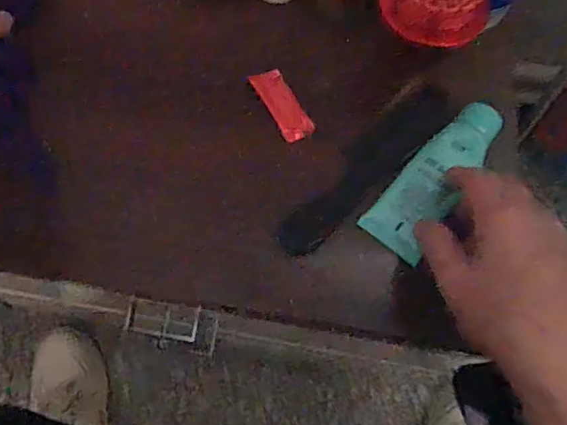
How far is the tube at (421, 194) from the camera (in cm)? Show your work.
Edge pixels: (492, 107), (384, 246)
Physical size ~ 11.9 cm
Size in the image = sqrt((492 - 384)**2 + (246 - 107)**2) = 176 px
Focal length ~ 530 px
Distance from the camera = focal length * physical size / size in the image = 530 * 11.9 / 176 = 35.8 cm
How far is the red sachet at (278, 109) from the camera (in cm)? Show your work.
Edge pixels: (262, 73), (303, 138)
Physical size ~ 5.8 cm
Size in the image = sqrt((303 - 262)**2 + (138 - 73)**2) = 77 px
Distance from the camera = focal length * physical size / size in the image = 530 * 5.8 / 77 = 39.9 cm
